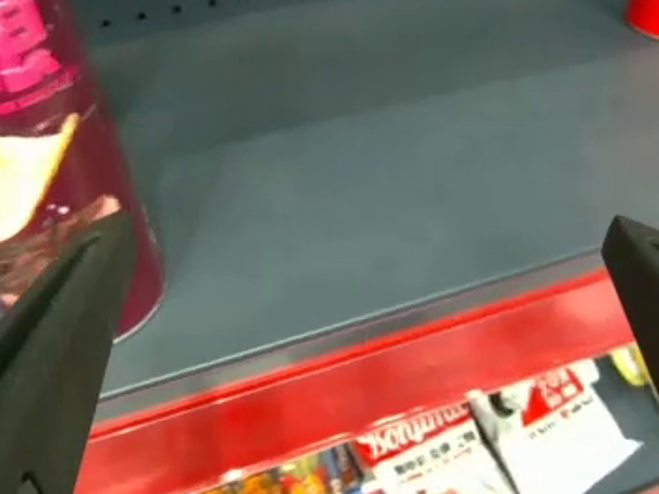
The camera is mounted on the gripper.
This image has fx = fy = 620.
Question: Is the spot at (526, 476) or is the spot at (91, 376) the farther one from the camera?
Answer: The spot at (526, 476)

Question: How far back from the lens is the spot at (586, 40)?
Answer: 0.401 m

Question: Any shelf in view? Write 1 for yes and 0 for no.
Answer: 1

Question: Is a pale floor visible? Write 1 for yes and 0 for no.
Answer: 0

